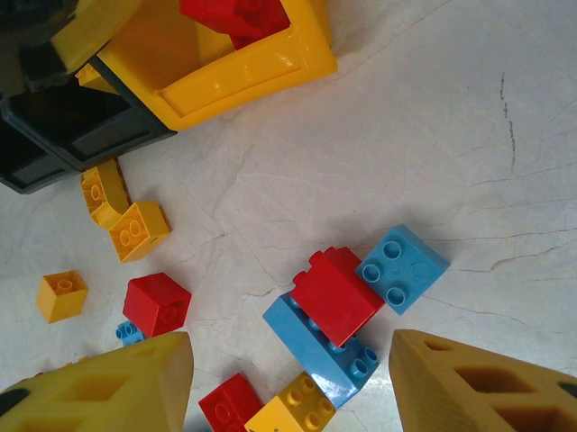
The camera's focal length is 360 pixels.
Input: Measure the straight-line distance from the spot at pixel (239,224) to the yellow bin at (243,79).
Options: 0.024 metres | 0.038 metres | 0.062 metres | 0.099 metres
Output: 0.099 metres
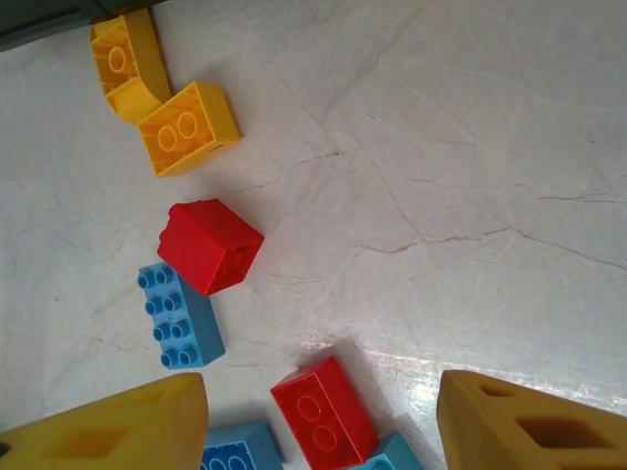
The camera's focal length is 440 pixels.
Input: Measure the straight-line distance from the blue brick at (180,316) to the spot at pixel (538,255).
Options: 0.186 metres | 0.373 metres | 0.093 metres | 0.746 metres
Output: 0.186 metres
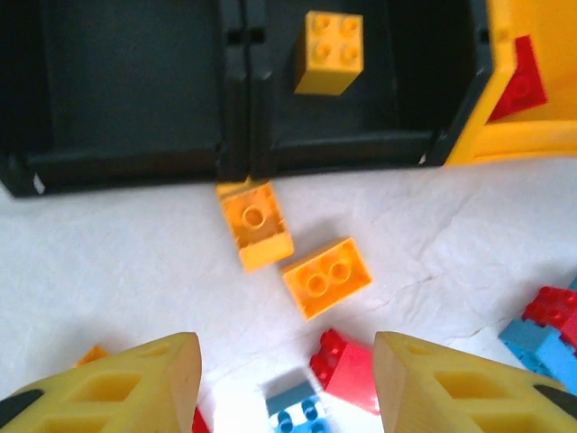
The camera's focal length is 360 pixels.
Input: Measure the straight-line distance from the spot at pixel (431,58) to the spot at pixel (220,391).
Options: 0.030 metres | 0.060 metres | 0.120 metres | 0.240 metres
Output: 0.240 metres
